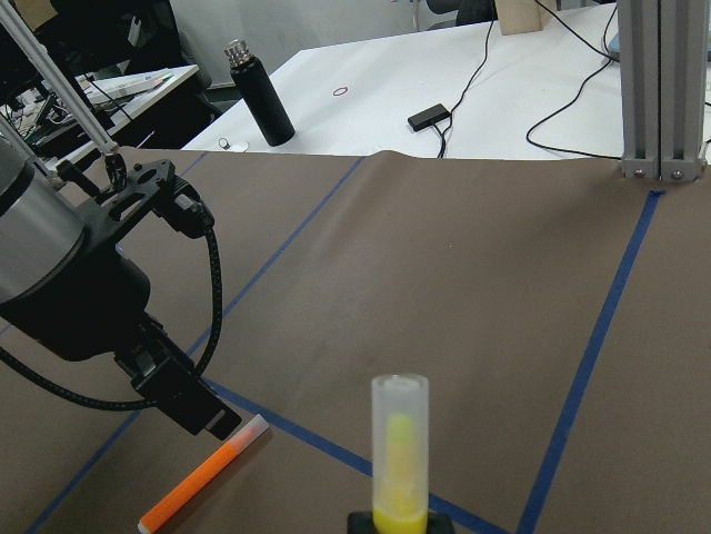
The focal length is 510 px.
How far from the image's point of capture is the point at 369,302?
53.4 centimetres

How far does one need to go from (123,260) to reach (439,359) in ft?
0.875

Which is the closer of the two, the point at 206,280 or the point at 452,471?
the point at 452,471

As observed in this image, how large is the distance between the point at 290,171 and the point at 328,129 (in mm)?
357

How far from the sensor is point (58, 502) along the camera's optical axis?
0.497 m

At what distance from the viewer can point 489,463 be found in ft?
1.208

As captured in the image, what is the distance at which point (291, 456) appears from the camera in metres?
0.435

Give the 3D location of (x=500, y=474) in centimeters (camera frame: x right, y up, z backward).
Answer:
(10.2, -14.7, -36.0)

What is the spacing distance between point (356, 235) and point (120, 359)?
1.115ft

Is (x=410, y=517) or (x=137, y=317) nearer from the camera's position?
(x=410, y=517)

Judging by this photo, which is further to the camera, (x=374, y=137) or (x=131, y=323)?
(x=374, y=137)

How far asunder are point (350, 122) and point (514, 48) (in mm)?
378

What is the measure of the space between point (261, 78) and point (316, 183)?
44.7cm

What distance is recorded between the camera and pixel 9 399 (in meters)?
0.654

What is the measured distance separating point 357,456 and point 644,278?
0.281 metres

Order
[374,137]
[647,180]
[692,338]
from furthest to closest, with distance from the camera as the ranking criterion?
[374,137]
[647,180]
[692,338]

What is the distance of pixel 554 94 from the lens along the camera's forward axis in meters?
0.894

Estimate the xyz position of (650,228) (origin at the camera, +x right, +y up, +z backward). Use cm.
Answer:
(26.7, 3.3, -46.3)

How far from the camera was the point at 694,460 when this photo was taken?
1.053 ft

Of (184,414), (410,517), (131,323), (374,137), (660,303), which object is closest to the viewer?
(410,517)

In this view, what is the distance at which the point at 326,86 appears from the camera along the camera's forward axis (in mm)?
1332

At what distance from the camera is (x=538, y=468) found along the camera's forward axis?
35.2 centimetres

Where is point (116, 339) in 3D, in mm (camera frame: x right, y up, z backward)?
(-154, -48, -329)
